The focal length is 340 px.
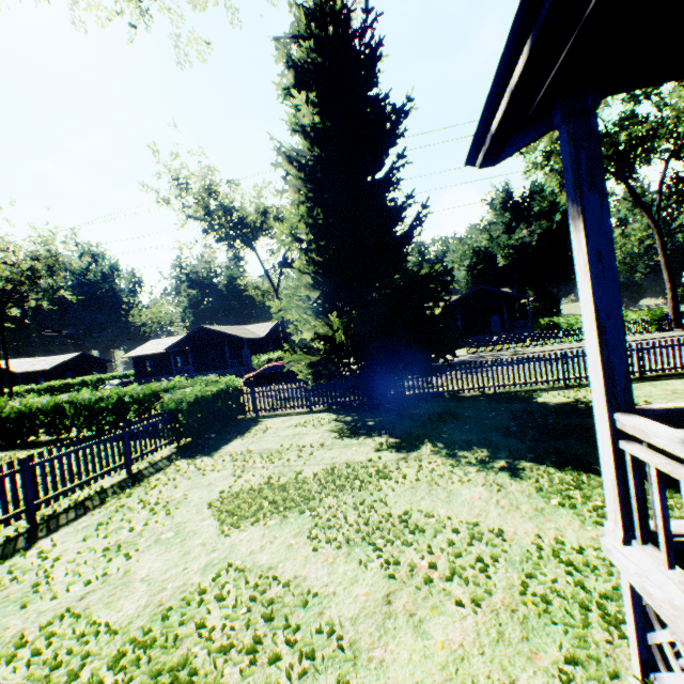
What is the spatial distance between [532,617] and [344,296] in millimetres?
10086

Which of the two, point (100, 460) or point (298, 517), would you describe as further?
point (100, 460)

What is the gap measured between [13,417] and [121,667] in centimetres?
1866

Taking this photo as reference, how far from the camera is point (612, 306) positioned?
100 inches

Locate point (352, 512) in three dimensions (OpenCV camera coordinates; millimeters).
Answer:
(170, 2848, 5715)

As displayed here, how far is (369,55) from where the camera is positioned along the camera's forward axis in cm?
1283

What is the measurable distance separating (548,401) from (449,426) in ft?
12.7

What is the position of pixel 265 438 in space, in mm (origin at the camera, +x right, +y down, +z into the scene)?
(-2493, 3155, 11156)

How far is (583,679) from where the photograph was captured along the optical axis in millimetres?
2670

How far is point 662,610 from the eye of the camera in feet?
6.72

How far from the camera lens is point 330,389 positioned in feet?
48.1

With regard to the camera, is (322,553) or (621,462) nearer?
(621,462)

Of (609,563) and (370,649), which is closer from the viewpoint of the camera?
(370,649)

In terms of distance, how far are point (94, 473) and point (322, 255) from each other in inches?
354

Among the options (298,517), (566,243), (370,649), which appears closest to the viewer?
(370,649)

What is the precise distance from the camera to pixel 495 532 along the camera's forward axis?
456 centimetres

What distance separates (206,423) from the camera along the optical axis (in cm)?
1213

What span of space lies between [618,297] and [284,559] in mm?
4870

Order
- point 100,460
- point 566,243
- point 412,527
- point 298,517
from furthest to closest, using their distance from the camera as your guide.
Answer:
point 566,243, point 100,460, point 298,517, point 412,527

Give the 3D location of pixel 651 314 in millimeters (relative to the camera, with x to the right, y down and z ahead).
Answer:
(23564, -2076, 26047)

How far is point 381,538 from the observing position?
4.80 meters

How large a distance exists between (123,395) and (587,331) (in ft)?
55.9

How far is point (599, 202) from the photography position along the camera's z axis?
2.54 metres
